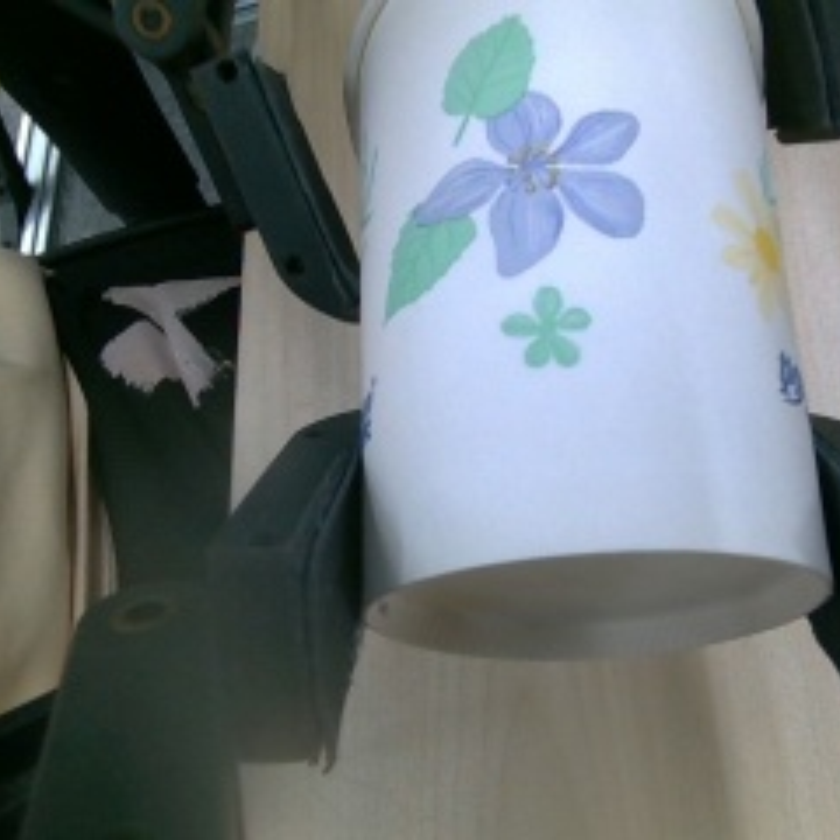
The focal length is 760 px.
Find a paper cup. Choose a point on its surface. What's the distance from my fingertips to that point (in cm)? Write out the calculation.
Where the fingertips would meet: pixel (572, 477), depth ~ 11.2 cm
Paper cup: pixel (593, 523), depth ~ 6.6 cm
Forward = object depth - fingertip depth = 6.6 - 11.2 = -4.6 cm
Right of the fingertips ~ -0.2 cm
Down from the fingertips ~ 0.1 cm
Total distance = sqrt(forward**2 + right**2 + down**2) = sqrt((-4.6)**2 + (-0.2)**2 + 0.1**2) = 4.6 cm
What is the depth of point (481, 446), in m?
0.069
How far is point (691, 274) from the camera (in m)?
0.073
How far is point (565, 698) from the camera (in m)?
0.158
